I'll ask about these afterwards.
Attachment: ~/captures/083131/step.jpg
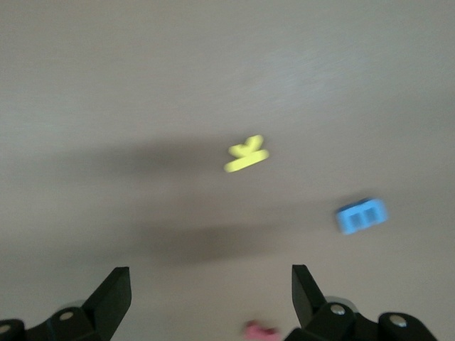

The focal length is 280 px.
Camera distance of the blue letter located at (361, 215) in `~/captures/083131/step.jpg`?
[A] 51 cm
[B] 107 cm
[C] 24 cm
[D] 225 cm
[C] 24 cm
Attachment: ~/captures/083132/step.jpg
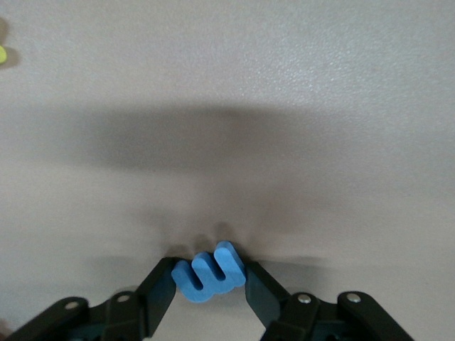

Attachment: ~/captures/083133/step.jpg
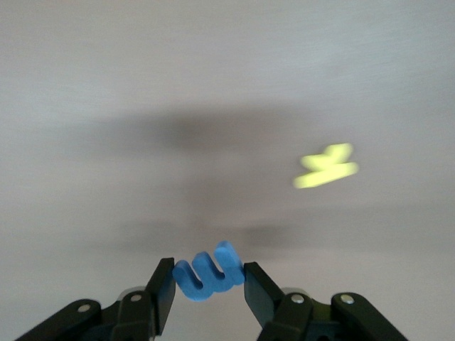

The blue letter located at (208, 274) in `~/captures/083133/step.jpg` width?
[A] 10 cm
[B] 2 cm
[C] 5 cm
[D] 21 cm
[B] 2 cm
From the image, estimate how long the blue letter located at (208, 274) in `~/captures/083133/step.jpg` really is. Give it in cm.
3 cm
